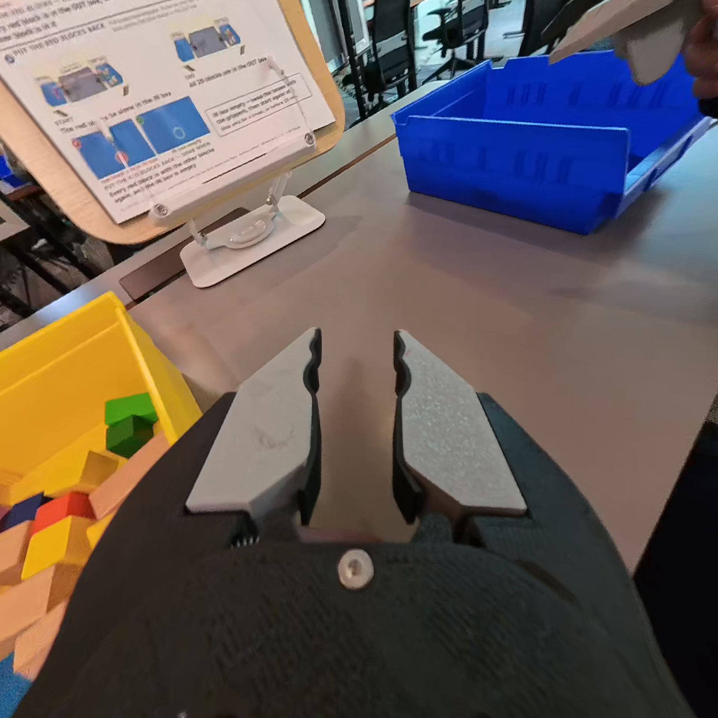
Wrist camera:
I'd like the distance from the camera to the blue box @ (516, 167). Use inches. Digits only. 12.8
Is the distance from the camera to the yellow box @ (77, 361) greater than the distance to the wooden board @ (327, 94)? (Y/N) N
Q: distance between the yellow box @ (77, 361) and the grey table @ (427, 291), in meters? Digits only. 0.344
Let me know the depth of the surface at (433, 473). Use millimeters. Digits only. 69
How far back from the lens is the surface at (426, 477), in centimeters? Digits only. 6.8
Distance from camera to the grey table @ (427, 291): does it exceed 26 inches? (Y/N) N
